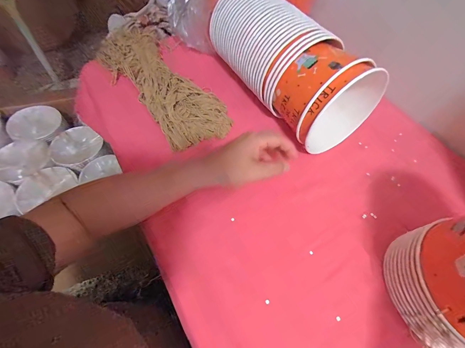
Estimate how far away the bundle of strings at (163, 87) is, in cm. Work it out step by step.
Endpoints: (119, 30), (210, 139)
Actual span ≈ 30.0 cm
Span in pixels = √((210 − 119)² + (139 − 30)²) = 142 px
Focal length ≈ 240 px
Distance from the camera = focal length × actual span ÷ span in pixels = 240 × 30.0 ÷ 142 = 50.7 cm
